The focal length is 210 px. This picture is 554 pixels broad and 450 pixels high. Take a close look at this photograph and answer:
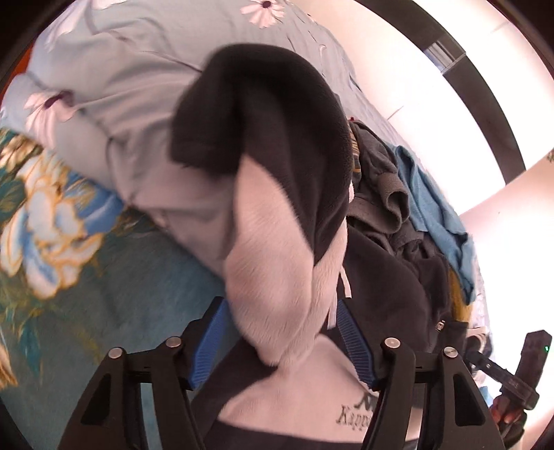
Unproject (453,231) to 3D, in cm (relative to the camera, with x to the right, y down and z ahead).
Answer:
(33.4, -2.0, 30.6)

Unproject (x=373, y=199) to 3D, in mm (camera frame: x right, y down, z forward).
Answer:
(118, -52, 243)

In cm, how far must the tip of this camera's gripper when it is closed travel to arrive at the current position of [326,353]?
12.8

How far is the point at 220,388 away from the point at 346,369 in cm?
14.4

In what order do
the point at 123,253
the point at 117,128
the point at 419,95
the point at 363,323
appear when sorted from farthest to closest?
the point at 419,95
the point at 123,253
the point at 117,128
the point at 363,323

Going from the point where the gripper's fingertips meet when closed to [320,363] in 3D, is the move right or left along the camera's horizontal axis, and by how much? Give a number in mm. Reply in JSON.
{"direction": "right", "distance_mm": 45}

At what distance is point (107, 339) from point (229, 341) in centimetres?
12.6

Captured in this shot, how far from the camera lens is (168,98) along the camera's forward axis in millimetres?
144

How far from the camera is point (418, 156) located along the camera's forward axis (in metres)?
1.108

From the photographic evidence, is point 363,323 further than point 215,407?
No

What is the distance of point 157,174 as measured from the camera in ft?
0.519

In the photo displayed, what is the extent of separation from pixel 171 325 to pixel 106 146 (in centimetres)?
18.7

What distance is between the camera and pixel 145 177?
0.157 meters

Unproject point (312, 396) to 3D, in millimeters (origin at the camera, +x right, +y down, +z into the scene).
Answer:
(38, 171, 189)

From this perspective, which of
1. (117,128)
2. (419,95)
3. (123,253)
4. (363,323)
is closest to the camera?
(363,323)

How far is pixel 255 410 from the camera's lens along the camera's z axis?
0.164 metres

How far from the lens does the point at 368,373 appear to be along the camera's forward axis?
0.064m

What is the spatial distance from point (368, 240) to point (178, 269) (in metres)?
0.202

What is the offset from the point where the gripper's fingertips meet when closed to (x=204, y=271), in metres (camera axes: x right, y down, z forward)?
(-0.078, -0.003, 0.087)

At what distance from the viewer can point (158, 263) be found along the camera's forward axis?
0.194 meters

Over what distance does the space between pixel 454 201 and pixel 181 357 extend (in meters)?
1.833

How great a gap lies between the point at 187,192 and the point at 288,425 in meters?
0.256

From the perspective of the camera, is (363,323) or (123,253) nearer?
(363,323)

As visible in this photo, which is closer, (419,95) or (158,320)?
(158,320)

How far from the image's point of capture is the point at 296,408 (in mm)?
180

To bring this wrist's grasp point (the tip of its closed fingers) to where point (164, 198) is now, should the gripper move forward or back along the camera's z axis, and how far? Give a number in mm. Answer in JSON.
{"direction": "forward", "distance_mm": 33}

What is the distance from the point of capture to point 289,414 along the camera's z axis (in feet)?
0.574
